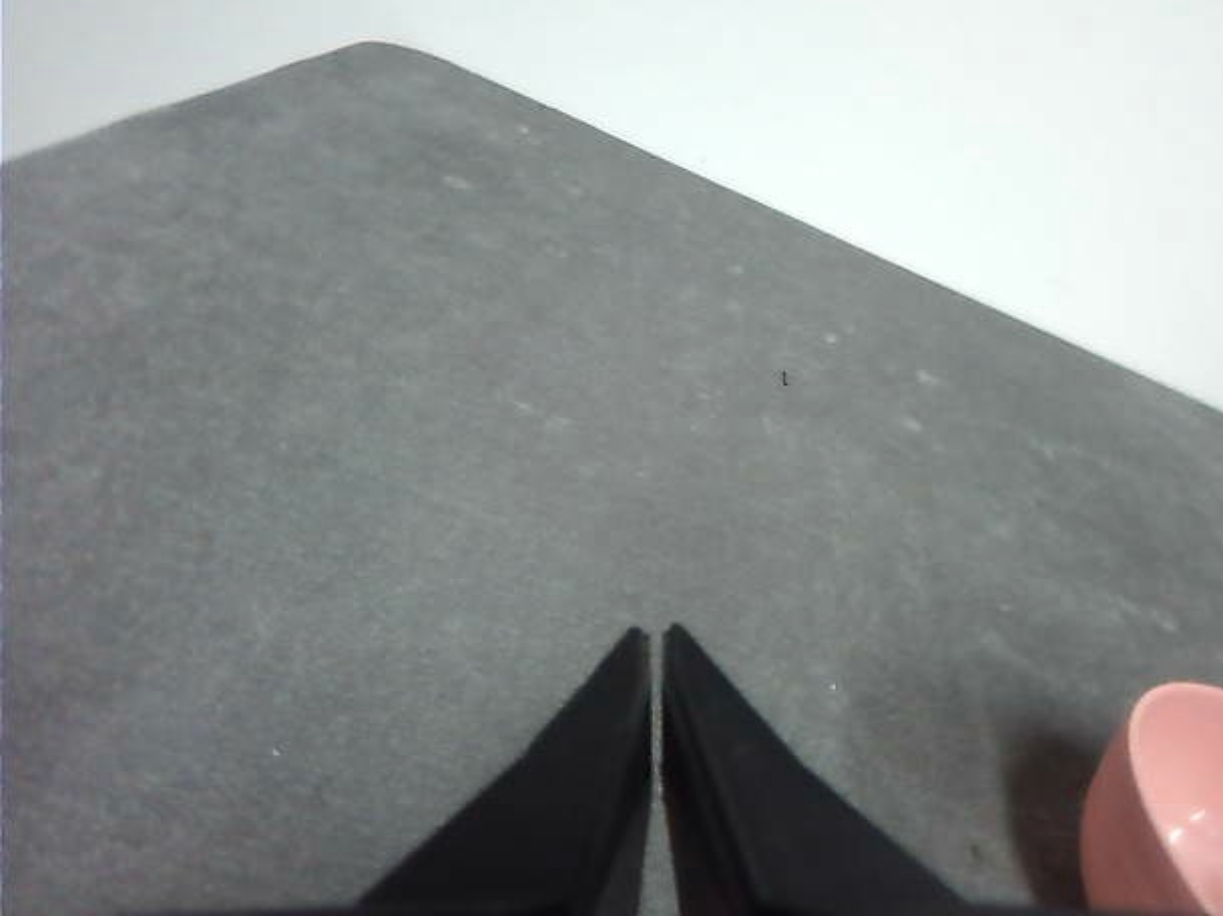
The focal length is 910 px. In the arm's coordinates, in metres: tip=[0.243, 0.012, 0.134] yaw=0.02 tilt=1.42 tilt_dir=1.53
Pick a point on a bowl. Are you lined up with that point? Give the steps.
Bowl: pixel (1185, 806)
Spot straight below the gripper: below the image
Error right in the image ≈ 0.215 m
Error up in the image ≈ 0.102 m
Image right, in the arm's axes = (cos(yaw), sin(yaw)) = (cos(0.02), sin(0.02)) = (1.000, 0.020)
Image up, in the arm's axes = (-sin(yaw), cos(yaw)) = (-0.020, 1.000)
Move = error right × image right + error up × image up = 0.215 × (1.000, 0.020) + 0.102 × (-0.020, 1.000) = (0.213, 0.106) m
Target = tip + move = (0.243, 0.012) + (0.213, 0.106) = (0.456, 0.118) m
Length of the move = √(0.213² + 0.106²) = 0.238 m
Lined up (within 0.02 m)? 0.238 ≥ 0.02, so no
